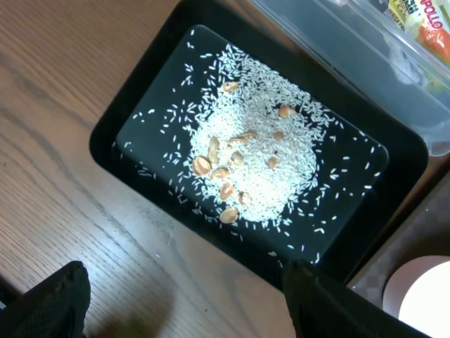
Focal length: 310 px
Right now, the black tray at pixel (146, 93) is 25.4 centimeters from the gripper tips.
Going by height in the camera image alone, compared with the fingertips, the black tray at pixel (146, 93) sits higher.
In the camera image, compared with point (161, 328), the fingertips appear higher.
